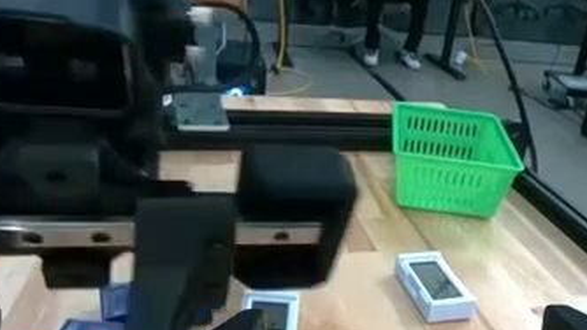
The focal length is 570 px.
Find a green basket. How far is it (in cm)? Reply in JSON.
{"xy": [459, 164], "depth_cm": 49.2}
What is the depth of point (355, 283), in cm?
41.0
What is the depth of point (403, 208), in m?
0.524
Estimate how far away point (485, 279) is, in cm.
43.4
